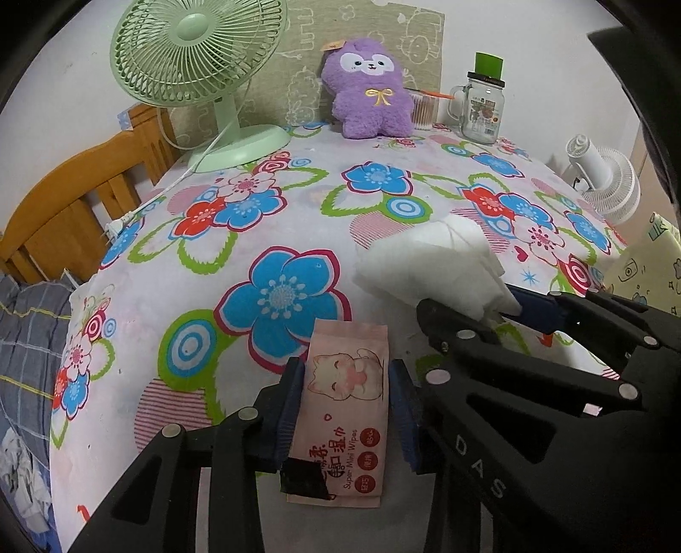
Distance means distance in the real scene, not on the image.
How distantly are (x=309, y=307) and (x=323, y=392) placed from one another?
0.06m

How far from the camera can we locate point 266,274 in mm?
173

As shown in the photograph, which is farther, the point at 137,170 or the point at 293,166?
the point at 137,170

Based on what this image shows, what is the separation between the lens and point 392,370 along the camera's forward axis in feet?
0.36

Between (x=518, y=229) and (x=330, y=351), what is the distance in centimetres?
21.3

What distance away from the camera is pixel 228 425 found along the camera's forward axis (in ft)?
0.22

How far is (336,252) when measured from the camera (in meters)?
0.18

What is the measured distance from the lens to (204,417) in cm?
11.2

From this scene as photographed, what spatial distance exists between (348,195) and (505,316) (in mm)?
177

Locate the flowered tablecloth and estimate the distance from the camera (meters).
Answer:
(297, 204), 0.227 meters

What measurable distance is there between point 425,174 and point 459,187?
43 mm

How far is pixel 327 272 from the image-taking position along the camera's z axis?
0.17 metres

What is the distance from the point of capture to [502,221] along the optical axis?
21.2 cm

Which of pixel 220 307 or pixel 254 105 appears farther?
pixel 254 105

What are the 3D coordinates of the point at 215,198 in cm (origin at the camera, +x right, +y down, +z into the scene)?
(-14.0, -10.8, 24.7)

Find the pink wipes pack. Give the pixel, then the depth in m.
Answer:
(347, 409), 0.107 m

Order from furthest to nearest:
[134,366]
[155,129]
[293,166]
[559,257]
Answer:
[155,129] → [293,166] → [559,257] → [134,366]

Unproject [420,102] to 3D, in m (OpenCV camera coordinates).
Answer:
(0.139, -0.352, 0.361)

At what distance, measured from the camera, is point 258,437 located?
68 millimetres
